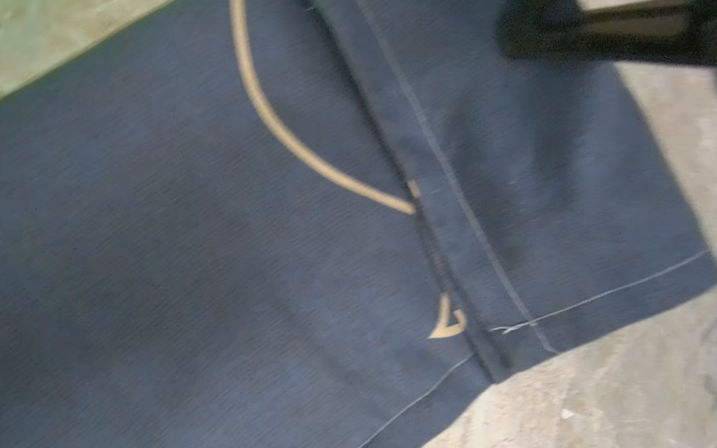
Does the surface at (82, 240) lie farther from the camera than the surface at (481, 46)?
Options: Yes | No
No
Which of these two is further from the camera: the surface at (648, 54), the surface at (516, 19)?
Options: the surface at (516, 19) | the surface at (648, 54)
the surface at (516, 19)
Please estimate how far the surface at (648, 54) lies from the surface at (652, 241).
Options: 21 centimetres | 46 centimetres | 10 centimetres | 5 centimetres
10 centimetres
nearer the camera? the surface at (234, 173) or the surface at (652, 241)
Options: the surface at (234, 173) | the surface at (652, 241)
the surface at (234, 173)
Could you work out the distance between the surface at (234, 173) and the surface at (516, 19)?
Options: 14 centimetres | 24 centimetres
14 centimetres
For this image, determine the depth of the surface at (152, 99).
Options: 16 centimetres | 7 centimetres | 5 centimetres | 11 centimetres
16 centimetres
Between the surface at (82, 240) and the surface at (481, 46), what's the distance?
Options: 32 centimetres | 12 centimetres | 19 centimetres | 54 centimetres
19 centimetres
